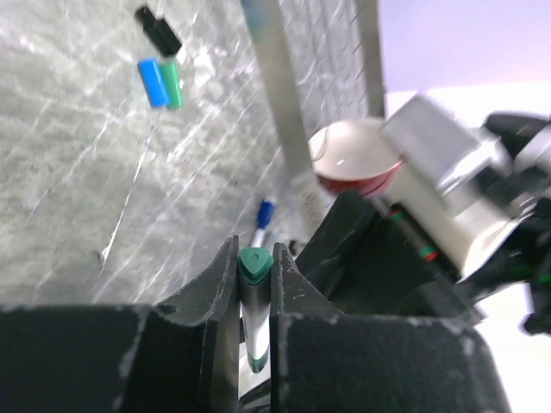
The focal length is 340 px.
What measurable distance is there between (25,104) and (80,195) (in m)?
0.054

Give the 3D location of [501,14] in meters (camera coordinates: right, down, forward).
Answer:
(0.426, -0.362, 0.634)

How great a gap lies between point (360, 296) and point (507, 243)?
9.8cm

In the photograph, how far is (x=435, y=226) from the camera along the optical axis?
0.163m

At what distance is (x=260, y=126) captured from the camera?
363 mm

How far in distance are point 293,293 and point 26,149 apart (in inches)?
6.46

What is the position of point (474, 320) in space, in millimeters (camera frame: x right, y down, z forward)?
(85, 49, 142)

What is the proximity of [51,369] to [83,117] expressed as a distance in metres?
0.199

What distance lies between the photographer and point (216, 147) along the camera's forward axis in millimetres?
303

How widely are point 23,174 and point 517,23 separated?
0.827 metres

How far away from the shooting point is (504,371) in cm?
60.4

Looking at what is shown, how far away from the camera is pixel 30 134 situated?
17.1cm

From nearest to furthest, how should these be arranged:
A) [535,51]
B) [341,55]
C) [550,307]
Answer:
[550,307], [341,55], [535,51]

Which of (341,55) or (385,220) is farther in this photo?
(341,55)

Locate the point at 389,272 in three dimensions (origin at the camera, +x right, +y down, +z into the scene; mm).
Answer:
(60, 35, 177)

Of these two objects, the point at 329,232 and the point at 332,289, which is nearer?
the point at 329,232

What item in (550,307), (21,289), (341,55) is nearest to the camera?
(21,289)

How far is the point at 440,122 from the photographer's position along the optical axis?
0.430 ft

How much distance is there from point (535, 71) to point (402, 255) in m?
0.816

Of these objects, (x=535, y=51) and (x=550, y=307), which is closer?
(x=550, y=307)

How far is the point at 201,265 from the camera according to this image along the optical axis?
298 millimetres

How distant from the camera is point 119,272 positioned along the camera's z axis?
0.737 feet

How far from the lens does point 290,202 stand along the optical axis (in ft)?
1.453
